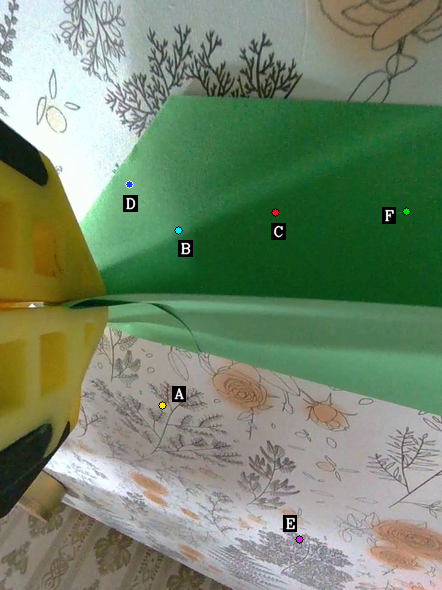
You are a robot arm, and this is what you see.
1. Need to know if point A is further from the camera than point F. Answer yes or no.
Yes
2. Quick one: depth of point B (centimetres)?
Approx. 10.7 centimetres
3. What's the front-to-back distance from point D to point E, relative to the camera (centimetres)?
Approx. 16.9 centimetres
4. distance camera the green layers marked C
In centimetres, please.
Approx. 9.3 centimetres
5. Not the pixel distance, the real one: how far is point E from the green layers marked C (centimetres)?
Approx. 28.2 centimetres
